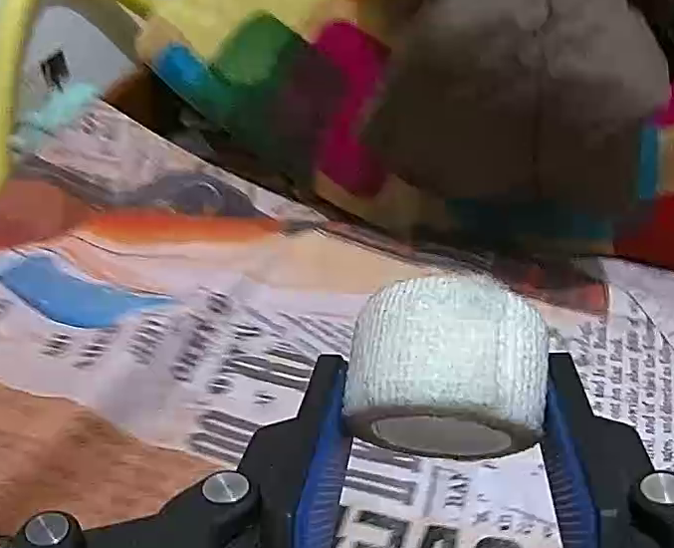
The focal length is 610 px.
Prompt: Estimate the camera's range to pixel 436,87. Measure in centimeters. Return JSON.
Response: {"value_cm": 36.4}

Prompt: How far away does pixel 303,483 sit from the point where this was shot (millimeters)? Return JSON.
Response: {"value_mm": 86}

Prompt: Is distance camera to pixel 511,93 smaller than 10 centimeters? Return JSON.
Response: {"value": false}

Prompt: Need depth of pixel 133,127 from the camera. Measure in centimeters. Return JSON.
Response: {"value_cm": 61.3}

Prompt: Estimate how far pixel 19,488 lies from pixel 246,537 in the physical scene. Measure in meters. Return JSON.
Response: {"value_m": 0.290}

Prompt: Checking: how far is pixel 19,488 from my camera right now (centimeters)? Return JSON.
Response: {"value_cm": 29.8}

